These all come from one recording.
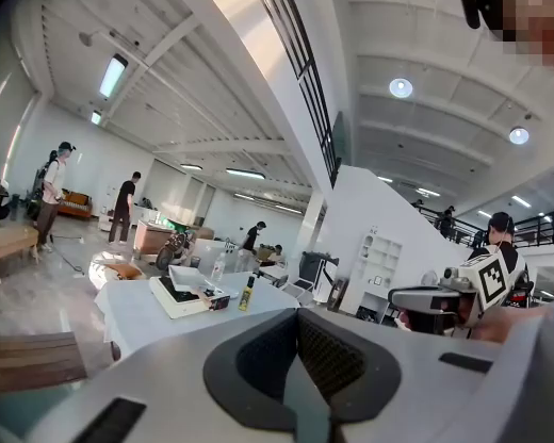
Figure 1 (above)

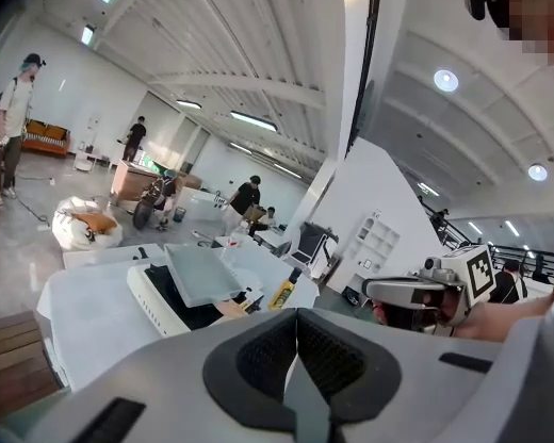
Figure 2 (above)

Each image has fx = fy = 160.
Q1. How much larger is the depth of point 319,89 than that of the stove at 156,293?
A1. Approx. 1.39 m.

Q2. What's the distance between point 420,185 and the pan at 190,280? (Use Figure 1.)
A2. Approx. 9.32 m.

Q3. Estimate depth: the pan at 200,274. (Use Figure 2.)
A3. Approx. 0.44 m.

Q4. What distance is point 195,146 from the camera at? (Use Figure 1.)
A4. Approx. 3.56 m.

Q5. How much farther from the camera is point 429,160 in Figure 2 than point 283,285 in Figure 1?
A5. 2.42 m.

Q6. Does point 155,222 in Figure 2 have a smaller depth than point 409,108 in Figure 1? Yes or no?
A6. Yes.

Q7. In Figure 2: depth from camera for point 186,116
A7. Approx. 5.06 m.

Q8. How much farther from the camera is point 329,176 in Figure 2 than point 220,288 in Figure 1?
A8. 2.12 m.

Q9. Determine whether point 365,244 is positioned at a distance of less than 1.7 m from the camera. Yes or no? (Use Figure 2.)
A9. No.

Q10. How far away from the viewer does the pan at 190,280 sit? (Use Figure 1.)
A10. Approx. 0.77 m.

